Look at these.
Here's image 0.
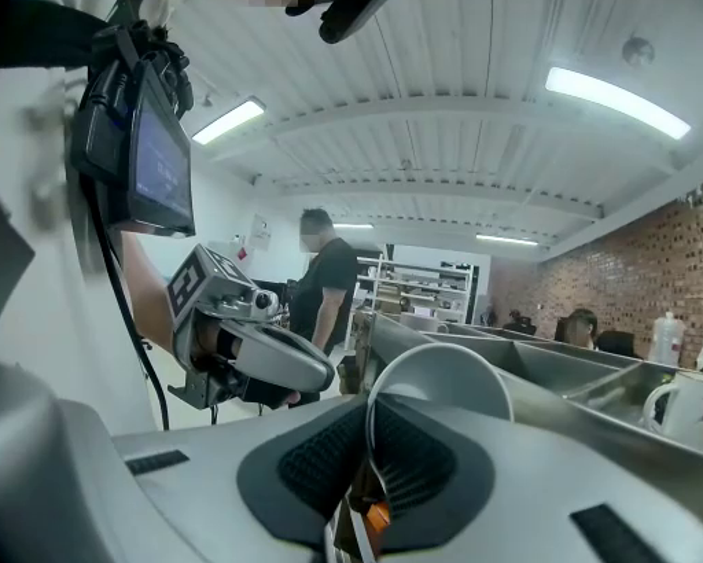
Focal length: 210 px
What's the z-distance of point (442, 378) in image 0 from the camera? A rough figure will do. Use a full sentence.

Point (442, 378) in image 0 lies at roughly 12 centimeters from the camera.

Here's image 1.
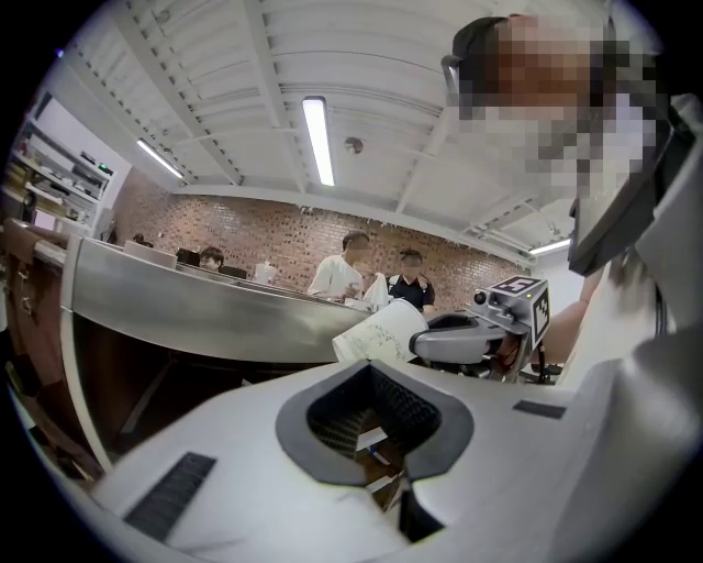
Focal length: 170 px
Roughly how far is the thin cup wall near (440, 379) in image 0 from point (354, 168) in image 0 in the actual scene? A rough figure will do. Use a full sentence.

The thin cup wall near (440, 379) in image 0 and point (354, 168) in image 0 are 304 centimeters apart.

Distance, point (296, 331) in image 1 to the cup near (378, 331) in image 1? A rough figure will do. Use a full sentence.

Point (296, 331) in image 1 and the cup near (378, 331) in image 1 sit about 10 centimeters from each other.

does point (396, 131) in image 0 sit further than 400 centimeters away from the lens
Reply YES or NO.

NO.

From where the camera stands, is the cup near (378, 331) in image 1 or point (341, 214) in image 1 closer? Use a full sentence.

The nearer to the camera, of the cup near (378, 331) in image 1 and point (341, 214) in image 1, is the cup near (378, 331) in image 1.

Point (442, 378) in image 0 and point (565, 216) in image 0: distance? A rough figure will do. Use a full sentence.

Point (442, 378) in image 0 and point (565, 216) in image 0 sit about 352 centimeters from each other.

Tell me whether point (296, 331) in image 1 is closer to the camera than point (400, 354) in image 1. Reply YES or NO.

NO.

